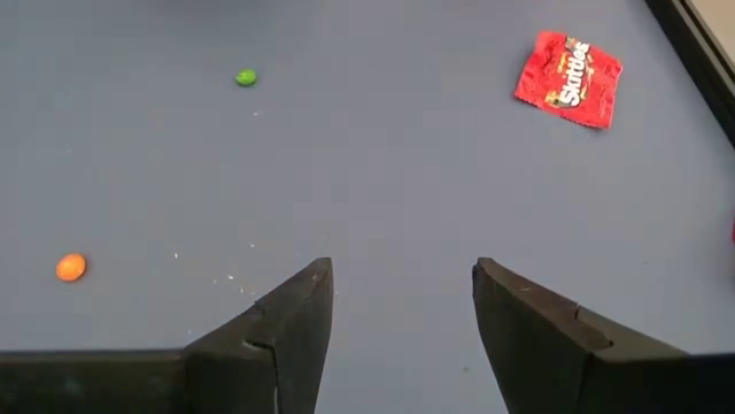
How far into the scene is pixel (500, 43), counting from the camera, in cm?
Roughly 31.7 cm
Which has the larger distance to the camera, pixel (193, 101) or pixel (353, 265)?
Pixel (193, 101)
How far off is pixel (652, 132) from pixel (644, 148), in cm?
Roughly 2.0 cm
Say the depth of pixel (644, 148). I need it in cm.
Roughly 28.2 cm
